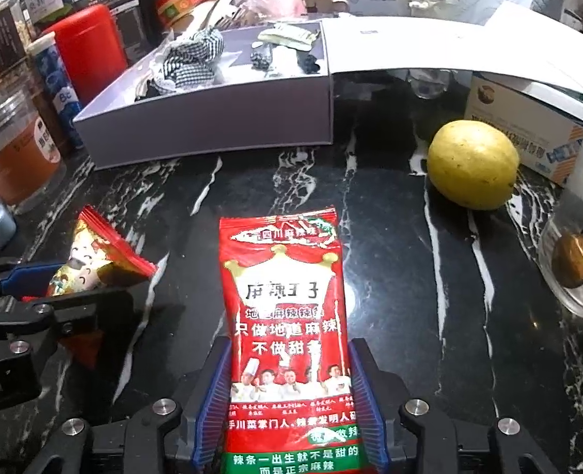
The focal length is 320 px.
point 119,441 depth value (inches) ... 2.4
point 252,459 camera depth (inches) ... 3.5
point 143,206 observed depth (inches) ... 8.5
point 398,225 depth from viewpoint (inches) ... 7.1
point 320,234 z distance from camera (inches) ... 6.0
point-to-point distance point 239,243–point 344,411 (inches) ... 3.5
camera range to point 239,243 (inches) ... 5.8
